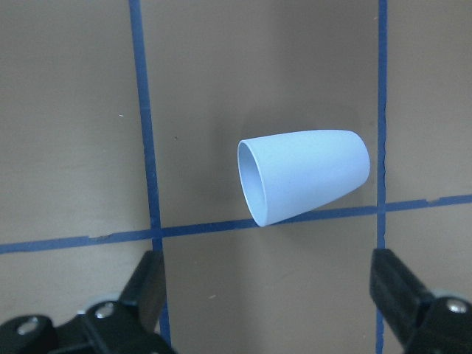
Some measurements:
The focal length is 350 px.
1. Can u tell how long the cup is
4.7in
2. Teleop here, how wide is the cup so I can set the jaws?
2.8in
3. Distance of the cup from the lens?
11.0in
